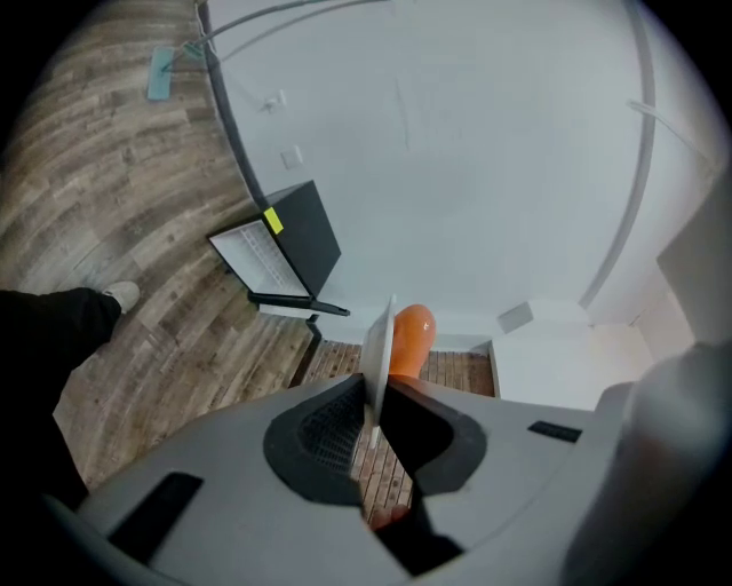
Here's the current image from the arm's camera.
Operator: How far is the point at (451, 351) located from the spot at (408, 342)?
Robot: 126.5 cm
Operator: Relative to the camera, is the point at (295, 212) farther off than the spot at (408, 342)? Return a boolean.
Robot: true
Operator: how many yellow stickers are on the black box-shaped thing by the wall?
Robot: there's one yellow sticker on it.
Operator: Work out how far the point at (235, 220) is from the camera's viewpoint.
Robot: 56.4 cm
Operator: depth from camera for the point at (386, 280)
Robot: 105.9 cm
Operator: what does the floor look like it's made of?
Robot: it looks like wood or wood-look planks.
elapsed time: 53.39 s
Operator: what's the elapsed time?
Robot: 53.39 s
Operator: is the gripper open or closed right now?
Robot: closed on a thin white object
